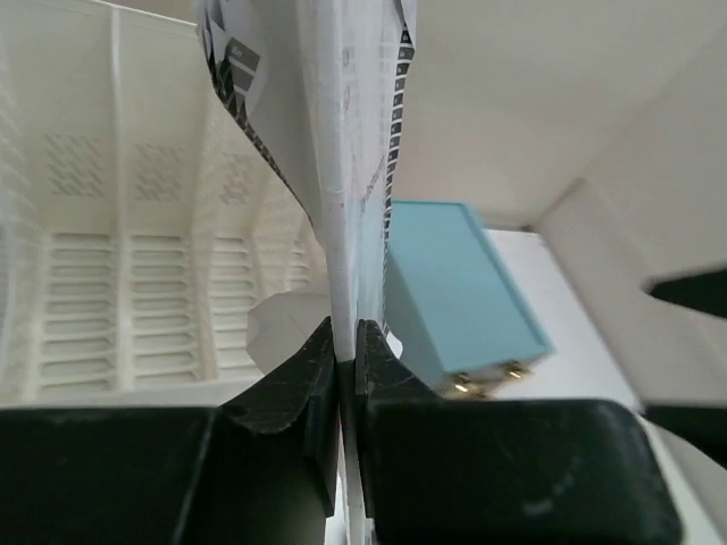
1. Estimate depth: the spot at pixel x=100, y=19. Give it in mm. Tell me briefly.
About 352 millimetres.
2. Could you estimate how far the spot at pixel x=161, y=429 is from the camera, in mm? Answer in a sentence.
Its depth is about 33 millimetres.
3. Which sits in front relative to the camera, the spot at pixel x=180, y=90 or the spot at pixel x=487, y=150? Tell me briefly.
The spot at pixel x=180, y=90, it seems.
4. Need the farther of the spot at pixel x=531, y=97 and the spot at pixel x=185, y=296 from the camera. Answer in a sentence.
The more distant is the spot at pixel x=531, y=97.
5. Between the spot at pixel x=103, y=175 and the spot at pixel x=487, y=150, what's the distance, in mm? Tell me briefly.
Close to 538 millimetres.
